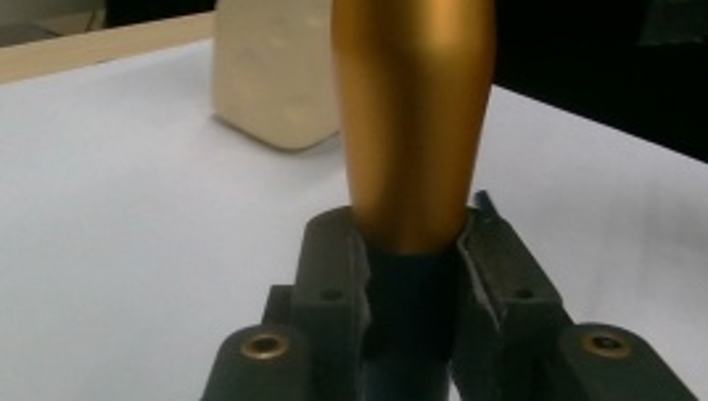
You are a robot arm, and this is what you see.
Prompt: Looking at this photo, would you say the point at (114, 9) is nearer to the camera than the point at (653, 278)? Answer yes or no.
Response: no

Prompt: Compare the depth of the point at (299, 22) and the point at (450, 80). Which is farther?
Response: the point at (299, 22)

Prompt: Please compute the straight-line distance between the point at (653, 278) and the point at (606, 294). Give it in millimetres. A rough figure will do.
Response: about 46 mm

